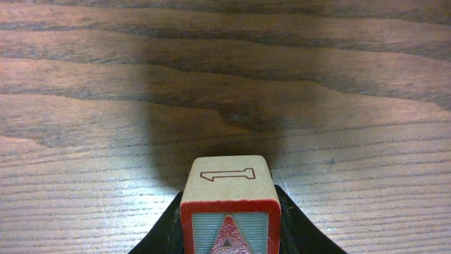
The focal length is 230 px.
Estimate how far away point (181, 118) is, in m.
0.096
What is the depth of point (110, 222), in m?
0.108
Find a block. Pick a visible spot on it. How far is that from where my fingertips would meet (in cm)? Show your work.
Where the fingertips would meet: at (222, 210), depth ≈ 9.5 cm
Block: at (229, 204), depth ≈ 6.8 cm
Ahead = object depth - fingertip depth = 6.8 - 9.5 = -2.7 cm
Right of the fingertips ≈ 0.2 cm
Down from the fingertips ≈ -1.2 cm
Straight-line distance = sqrt(ahead^2 + right^2 + down^2) = sqrt((-2.7)^2 + 0.2^2 + (-1.2)^2) = 3.0 cm
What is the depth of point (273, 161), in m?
0.101
